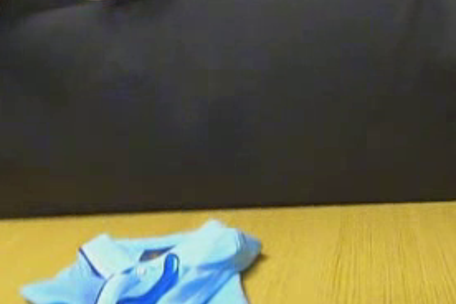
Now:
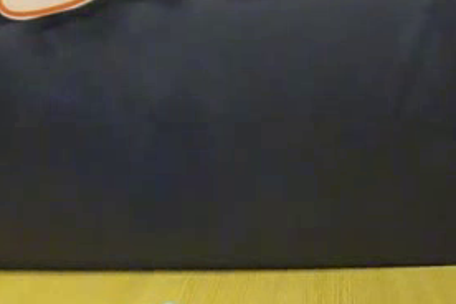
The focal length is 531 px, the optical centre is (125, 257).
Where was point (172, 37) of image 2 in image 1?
[215, 13]
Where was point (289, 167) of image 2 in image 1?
[314, 117]
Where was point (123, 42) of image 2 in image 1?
[175, 17]
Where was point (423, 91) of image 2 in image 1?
[419, 52]
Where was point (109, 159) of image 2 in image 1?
[166, 113]
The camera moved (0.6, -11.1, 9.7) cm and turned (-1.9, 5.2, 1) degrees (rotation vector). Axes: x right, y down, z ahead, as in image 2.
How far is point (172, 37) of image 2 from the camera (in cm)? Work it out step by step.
Same point in image 1: (215, 13)
Lens distortion: too large to triangulate
Depth by eye ≈ 46.3 cm
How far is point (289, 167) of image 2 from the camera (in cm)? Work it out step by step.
Same point in image 1: (314, 117)
Lens distortion: too large to triangulate
Depth by eye ≈ 49.9 cm
